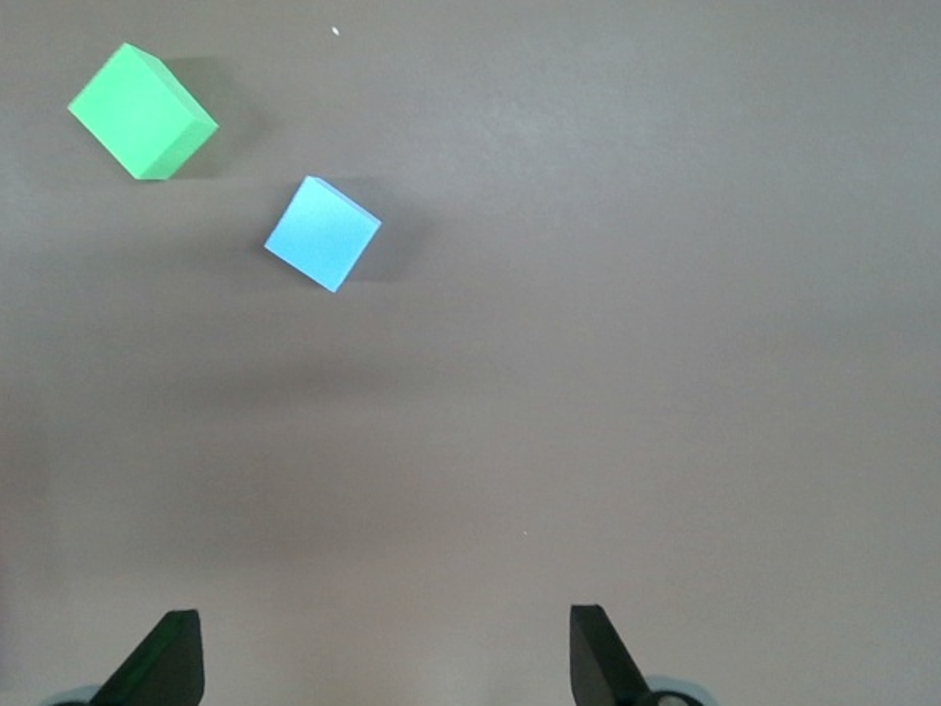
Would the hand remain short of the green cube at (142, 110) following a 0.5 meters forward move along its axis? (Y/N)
N
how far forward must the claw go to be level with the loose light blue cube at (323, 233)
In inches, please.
approx. 11.9 inches
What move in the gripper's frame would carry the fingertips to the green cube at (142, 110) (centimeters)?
left 17.8 centimeters, up 21.7 centimeters, forward 28.1 centimeters
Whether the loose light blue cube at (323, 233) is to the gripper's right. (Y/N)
N
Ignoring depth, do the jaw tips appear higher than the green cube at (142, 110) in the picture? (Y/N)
N
